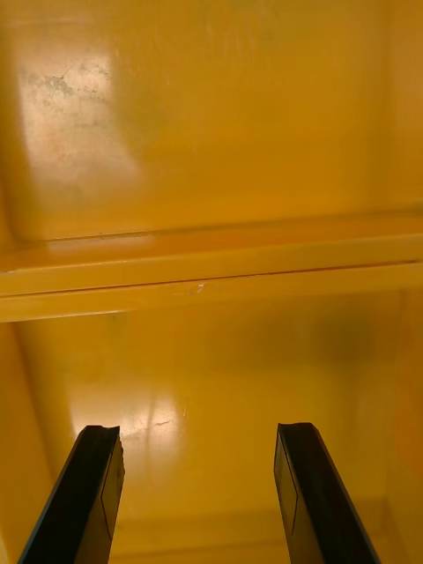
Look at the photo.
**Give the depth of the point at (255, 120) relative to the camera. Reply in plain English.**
230 millimeters.

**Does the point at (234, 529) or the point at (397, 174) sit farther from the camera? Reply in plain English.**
That's the point at (234, 529).

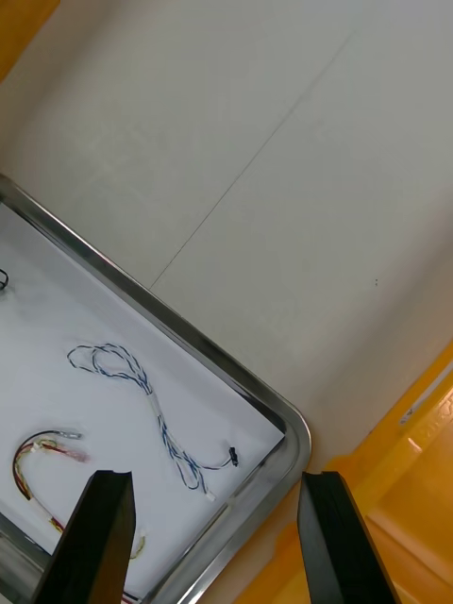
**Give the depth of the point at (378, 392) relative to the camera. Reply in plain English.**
300 millimeters.

